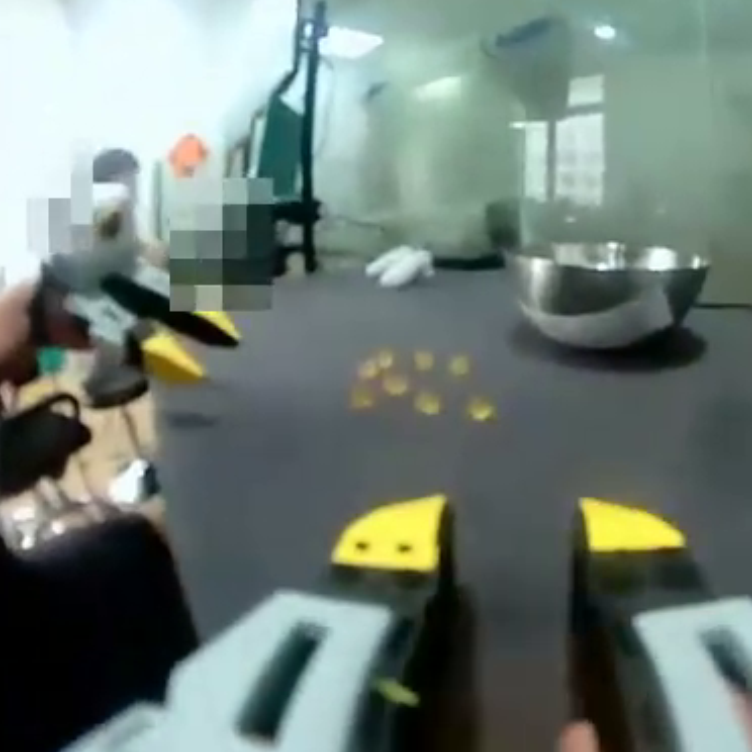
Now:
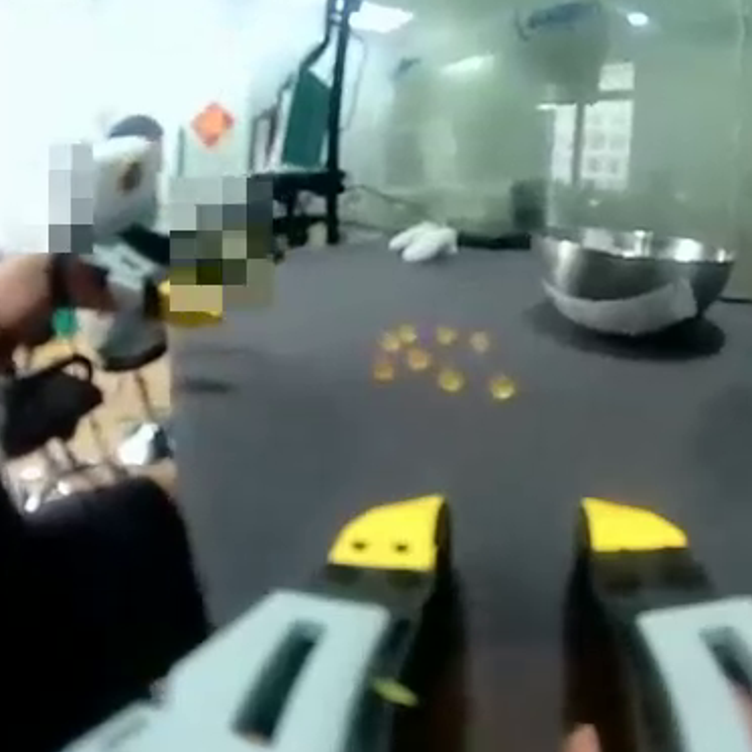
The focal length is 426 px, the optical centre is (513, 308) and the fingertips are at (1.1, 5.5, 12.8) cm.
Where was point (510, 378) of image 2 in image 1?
[485, 399]
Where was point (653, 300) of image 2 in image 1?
[629, 311]
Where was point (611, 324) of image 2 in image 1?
[588, 338]
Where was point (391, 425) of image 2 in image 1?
[371, 450]
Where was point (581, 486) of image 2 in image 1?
[572, 492]
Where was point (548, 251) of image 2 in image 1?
[522, 269]
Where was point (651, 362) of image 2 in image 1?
[632, 373]
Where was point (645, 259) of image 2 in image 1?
[620, 271]
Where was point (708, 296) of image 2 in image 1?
[684, 303]
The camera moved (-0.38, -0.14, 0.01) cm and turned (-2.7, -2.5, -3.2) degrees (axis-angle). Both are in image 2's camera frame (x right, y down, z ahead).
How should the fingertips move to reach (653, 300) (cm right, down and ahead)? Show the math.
Same point in image 1: (629, 311)
Lens distortion: small
With the camera's turn undone = (629, 311) rotated by (2.7, 2.5, 3.2) degrees = (649, 298)
Parallax in x = 649 - 653 = -4 px, too small to triangulate
Depth ≈ 32.5 cm
Right of the camera ≈ 11.2 cm
Down from the camera ≈ -0.7 cm
From the fingertips = (right, down, depth) - fingertips = (11.2, -0.7, 32.5) - (1.1, 5.5, 12.8) = (10.1, -6.2, 19.7) cm
If I closed now, would that point be between the fingertips? no
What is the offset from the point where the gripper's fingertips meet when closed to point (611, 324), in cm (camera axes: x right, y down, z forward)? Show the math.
Same point in image 1: (588, 338)
Lens distortion: small
With the camera's turn undone = (588, 338) rotated by (2.7, 2.5, 3.2) degrees = (606, 323)
Parallax in x = 606 - 611 = -5 px, too small to triangulate
Depth ≈ 35.8 cm
Right of the camera ≈ 8.4 cm
Down from the camera ≈ 1.3 cm
From the fingertips = (right, down, depth) - fingertips = (8.4, 1.3, 35.8) - (1.1, 5.5, 12.8) = (7.3, -4.2, 23.0) cm
If I closed now, would that point be between the fingertips? no
